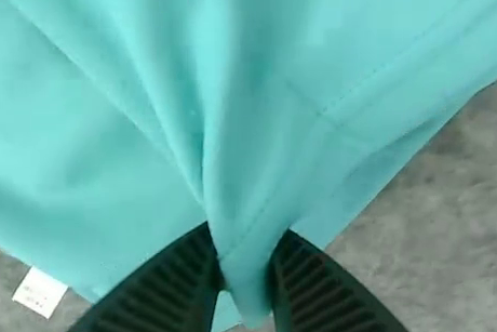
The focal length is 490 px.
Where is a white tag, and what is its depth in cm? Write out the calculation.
Pixel: (39, 293)
Opposite edges: (21, 282), (58, 303)
Apparent size = √((58 − 21)² + (303 − 282)²) = 43 px
Real size ≈ 1.6 cm
Distance = focal length × real size / apparent size = 490 × 1.6 / 43 = 18.2 cm
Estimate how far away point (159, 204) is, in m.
0.154
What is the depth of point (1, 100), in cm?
14.3
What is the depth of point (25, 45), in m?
0.137
